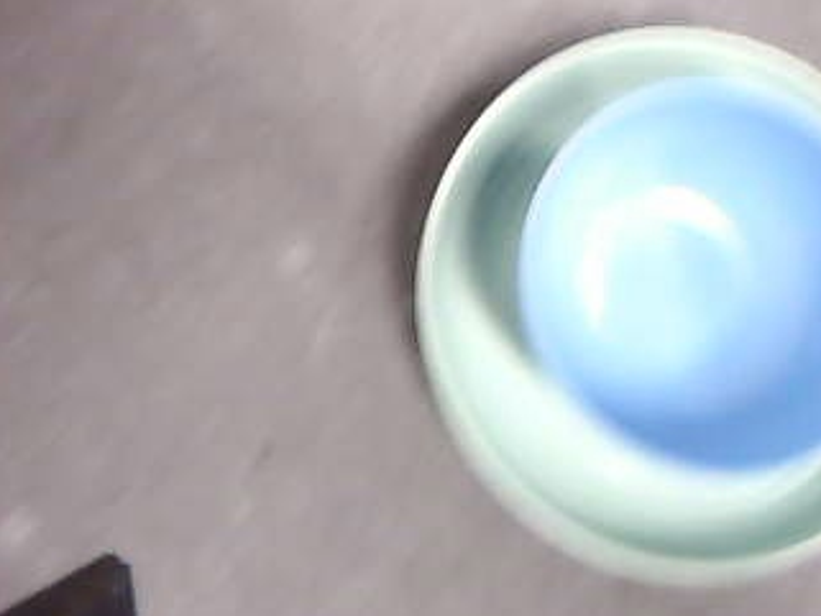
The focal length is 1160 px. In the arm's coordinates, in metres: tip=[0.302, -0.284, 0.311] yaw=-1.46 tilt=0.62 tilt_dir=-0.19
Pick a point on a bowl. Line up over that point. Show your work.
Bowl: at (709, 272)
Spot straight below the gripper: (391, 581)
Offset right in the picture ≈ 0.116 m
Offset up in the picture ≈ 0.113 m
Picture right, in the arm's axes = (cos(yaw), sin(yaw)) = (cos(-1.46), sin(-1.46)) = (0.111, -0.994)
Picture up, in the arm's axes = (-sin(yaw), cos(yaw)) = (0.994, 0.111)
Move = offset right * picture right + offset up * picture up = 0.116 * (0.111, -0.994) + 0.113 * (0.994, 0.111) = (0.125, -0.103) m
New position = tip + move = (0.302, -0.284) + (0.125, -0.103) = (0.427, -0.387) m
Length of the move = sqrt(0.125^2 + (-0.103)^2) = 0.162 m
Lined up to begin with (within 0.02 m)? 0.162 >= 0.02, so no
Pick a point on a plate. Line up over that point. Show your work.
Plate: at (482, 226)
Spot straight below the gripper: (391, 581)
Offset right in the picture ≈ 0.028 m
Offset up in the picture ≈ 0.124 m
Picture right, in the arm's axes = (cos(yaw), sin(yaw)) = (cos(-1.46), sin(-1.46)) = (0.111, -0.994)
Picture up, in the arm's axes = (-sin(yaw), cos(yaw)) = (0.994, 0.111)
Move = offset right * picture right + offset up * picture up = 0.028 * (0.111, -0.994) + 0.124 * (0.994, 0.111) = (0.126, -0.014) m
New position = tip + move = (0.302, -0.284) + (0.126, -0.014) = (0.428, -0.298) m
Length of the move = sqrt(0.126^2 + (-0.014)^2) = 0.127 m
Lined up to begin with (within 0.02 m)? 0.127 >= 0.02, so no
